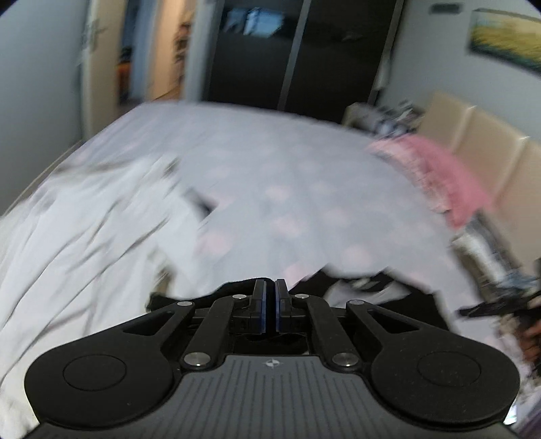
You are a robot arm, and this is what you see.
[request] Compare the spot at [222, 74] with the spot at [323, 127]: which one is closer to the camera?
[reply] the spot at [323, 127]
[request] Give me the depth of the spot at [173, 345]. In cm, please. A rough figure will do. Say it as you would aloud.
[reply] seven centimetres
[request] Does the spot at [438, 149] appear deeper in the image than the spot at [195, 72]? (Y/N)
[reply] N
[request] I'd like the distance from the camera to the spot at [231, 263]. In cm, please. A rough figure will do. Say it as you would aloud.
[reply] forty-six centimetres
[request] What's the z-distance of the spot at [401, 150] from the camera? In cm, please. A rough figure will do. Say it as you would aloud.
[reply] one hundred twenty centimetres
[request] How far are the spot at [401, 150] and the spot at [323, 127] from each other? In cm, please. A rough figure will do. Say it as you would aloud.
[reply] fifty centimetres
